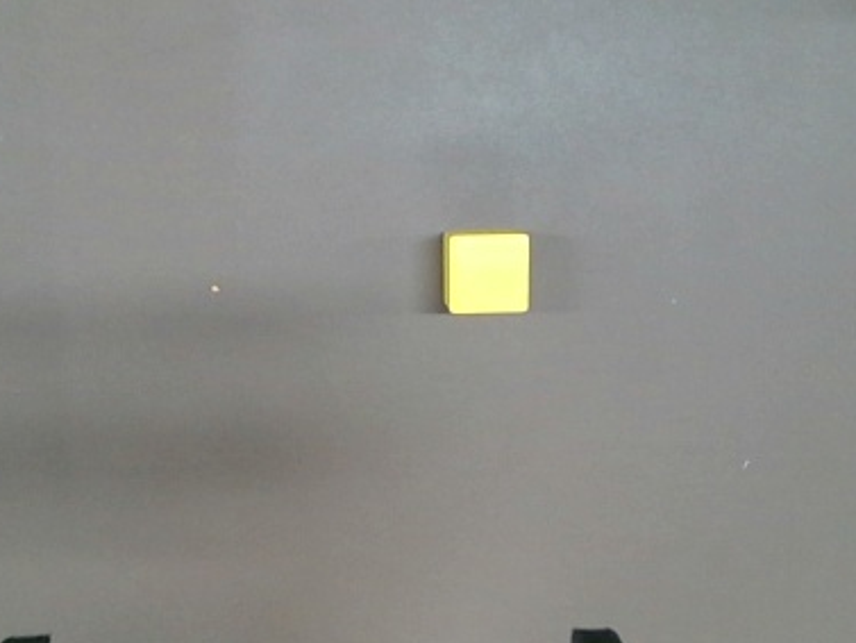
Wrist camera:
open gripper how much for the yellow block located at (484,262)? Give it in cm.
Around 5 cm across.

